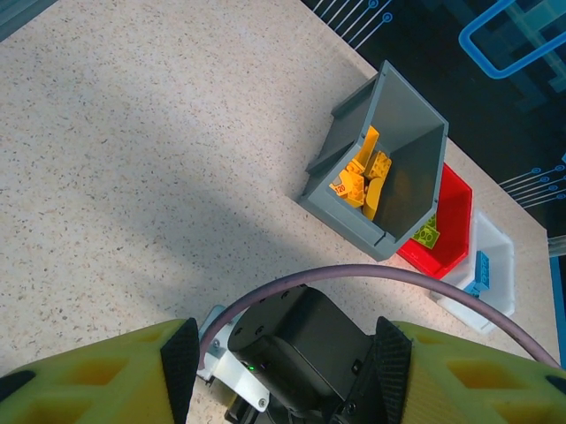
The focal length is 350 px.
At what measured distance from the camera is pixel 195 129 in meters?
0.435

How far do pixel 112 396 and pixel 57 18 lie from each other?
0.469 m

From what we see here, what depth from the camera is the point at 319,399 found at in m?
0.187

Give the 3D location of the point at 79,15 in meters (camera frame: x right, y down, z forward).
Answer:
(-0.239, -0.230, 0.399)

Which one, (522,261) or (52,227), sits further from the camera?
(522,261)

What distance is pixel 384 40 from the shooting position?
662 mm

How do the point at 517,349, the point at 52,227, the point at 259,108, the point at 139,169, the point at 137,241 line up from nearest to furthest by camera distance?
the point at 52,227 < the point at 137,241 < the point at 139,169 < the point at 259,108 < the point at 517,349

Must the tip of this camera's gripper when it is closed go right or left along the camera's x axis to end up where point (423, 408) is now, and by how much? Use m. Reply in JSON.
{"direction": "right", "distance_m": 0.025}

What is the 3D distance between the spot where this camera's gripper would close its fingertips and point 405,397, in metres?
0.032

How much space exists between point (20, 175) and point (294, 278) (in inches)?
11.16

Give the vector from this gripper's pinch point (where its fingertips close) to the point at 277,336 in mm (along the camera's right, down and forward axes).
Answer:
(-4, 30, 82)

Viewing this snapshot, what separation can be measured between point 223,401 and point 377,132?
458mm

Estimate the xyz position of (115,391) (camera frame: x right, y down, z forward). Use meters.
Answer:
(-0.028, 0.030, 0.057)

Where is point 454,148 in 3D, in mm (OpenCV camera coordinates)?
(393, -144, 786)

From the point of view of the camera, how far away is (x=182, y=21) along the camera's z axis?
478mm

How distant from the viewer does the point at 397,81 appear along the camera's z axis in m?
0.521

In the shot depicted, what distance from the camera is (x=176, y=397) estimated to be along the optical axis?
7.8cm

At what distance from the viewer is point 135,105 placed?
40.2 centimetres

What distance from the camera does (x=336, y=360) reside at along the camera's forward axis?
180mm

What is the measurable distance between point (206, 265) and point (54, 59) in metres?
0.278

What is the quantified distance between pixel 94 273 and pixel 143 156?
0.138 meters

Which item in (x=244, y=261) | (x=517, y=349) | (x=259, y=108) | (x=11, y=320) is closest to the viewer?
(x=11, y=320)

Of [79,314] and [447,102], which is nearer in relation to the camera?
[79,314]

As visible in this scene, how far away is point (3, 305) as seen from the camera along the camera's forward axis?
0.284m

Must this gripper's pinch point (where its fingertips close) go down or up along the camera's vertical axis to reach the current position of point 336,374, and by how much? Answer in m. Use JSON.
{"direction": "down", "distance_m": 0.051}

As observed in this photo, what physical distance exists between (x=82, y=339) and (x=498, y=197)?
0.891 m

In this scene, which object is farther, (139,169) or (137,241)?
(139,169)
